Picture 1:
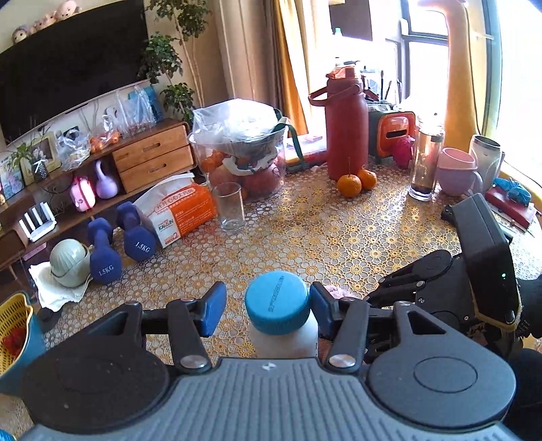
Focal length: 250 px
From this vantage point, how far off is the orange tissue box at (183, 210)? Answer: 45.8 centimetres
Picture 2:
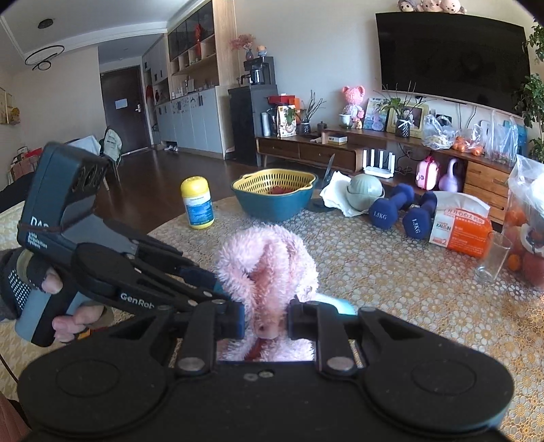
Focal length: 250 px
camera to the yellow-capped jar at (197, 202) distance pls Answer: 53.8 centimetres
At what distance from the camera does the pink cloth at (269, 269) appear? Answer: 11.3 centimetres
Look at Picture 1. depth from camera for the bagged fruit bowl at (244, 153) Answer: 49.7 centimetres
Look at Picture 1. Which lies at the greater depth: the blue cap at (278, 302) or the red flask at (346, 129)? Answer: the red flask
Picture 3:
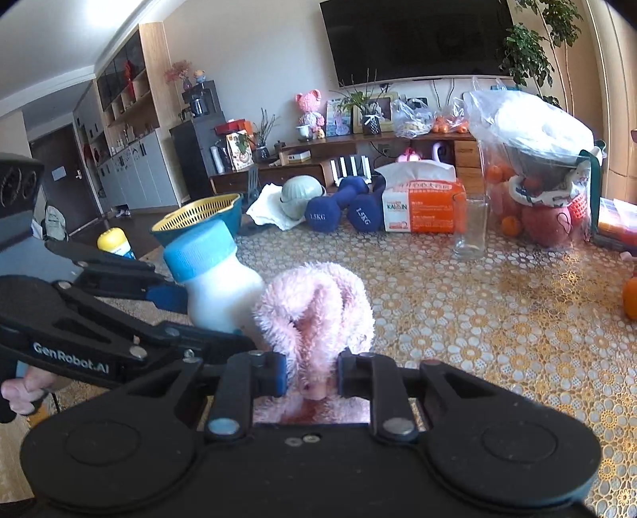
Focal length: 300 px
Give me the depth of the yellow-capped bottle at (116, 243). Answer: 47.4 centimetres
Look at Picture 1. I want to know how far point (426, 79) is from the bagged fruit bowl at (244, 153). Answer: 276.0 centimetres
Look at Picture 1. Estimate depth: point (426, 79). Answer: 202.0 centimetres
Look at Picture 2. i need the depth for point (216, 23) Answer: 237.2 centimetres
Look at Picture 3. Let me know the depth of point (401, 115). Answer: 142.6 centimetres
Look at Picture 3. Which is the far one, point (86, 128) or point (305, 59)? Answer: point (86, 128)
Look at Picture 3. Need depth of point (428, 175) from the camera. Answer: 42.7 centimetres
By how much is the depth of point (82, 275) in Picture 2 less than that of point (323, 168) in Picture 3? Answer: 175.6 centimetres
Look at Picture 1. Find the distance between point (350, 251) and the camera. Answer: 40.2 centimetres
